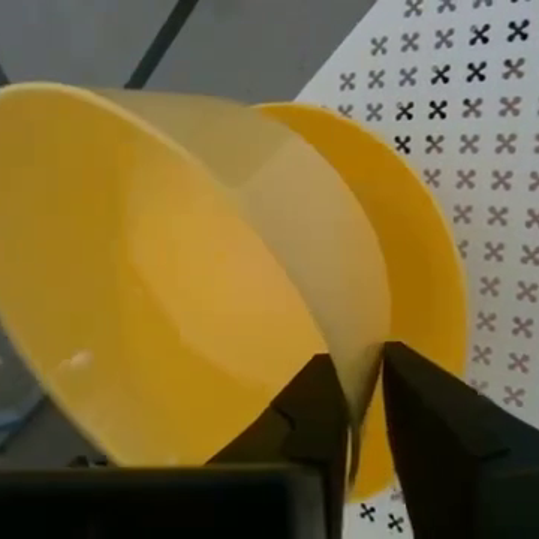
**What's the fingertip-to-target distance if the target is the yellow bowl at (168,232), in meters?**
0.079

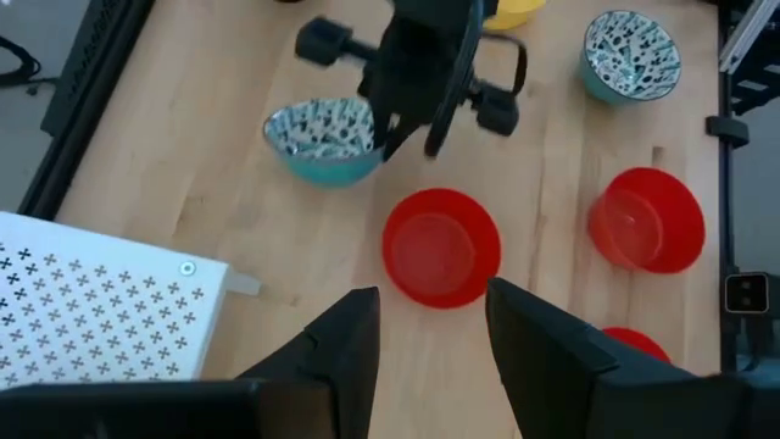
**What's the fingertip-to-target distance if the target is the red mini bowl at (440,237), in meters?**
0.330

